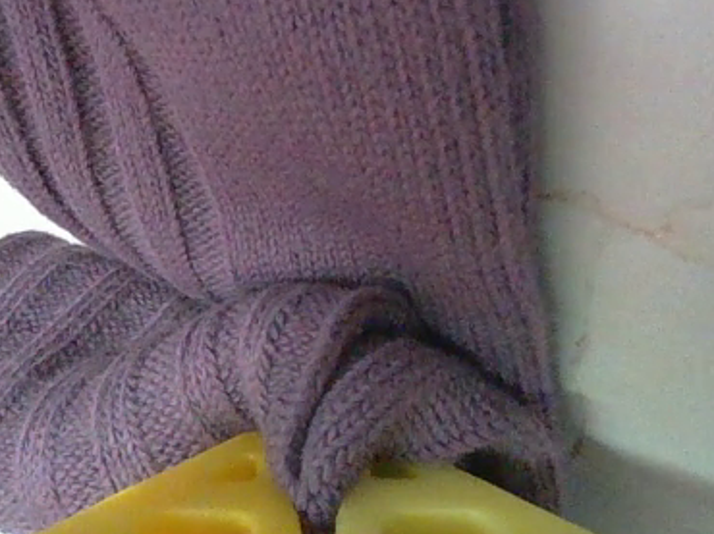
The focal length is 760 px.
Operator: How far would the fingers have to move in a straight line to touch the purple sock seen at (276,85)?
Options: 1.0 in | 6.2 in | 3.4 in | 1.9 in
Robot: 1.9 in
